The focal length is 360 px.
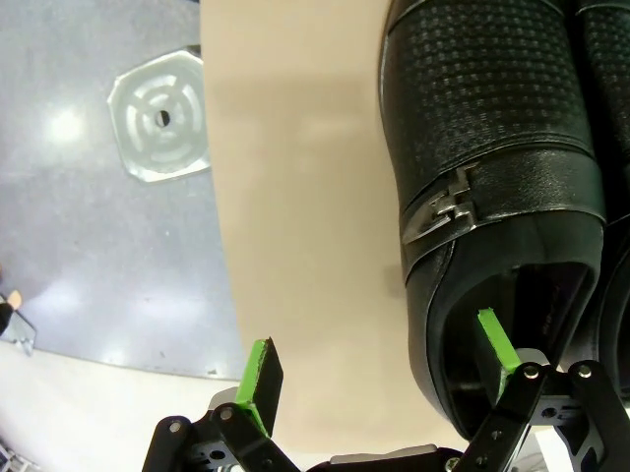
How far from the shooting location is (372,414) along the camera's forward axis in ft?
0.878

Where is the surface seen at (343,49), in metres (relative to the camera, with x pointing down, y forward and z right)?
(-0.098, 0.164, 0.014)

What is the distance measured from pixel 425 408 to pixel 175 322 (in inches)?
52.80

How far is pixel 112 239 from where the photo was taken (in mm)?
1261

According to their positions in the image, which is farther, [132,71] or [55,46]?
[55,46]

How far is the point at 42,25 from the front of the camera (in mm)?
891

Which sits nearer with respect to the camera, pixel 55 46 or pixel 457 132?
pixel 457 132

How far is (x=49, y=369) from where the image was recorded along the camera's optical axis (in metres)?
1.649

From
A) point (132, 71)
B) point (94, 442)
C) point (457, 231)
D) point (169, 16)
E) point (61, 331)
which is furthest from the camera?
point (94, 442)

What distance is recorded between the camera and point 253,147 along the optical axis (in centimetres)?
18.9

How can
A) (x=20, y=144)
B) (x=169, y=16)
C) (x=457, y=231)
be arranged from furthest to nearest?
(x=20, y=144)
(x=169, y=16)
(x=457, y=231)

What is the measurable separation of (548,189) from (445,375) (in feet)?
0.295

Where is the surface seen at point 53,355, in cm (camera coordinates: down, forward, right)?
(65.9, 160.1, -152.3)

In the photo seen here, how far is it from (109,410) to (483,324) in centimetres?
226.0

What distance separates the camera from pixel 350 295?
8.73 inches

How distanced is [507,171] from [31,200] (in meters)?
1.733

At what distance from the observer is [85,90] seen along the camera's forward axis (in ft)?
3.325

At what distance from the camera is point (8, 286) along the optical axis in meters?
1.457

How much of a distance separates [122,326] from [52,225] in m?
0.563

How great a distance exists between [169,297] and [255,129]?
4.341ft

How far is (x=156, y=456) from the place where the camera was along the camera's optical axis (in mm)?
76

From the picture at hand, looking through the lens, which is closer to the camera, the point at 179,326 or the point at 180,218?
the point at 180,218

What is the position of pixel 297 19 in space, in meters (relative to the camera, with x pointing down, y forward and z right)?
(-0.114, 0.158, -0.010)
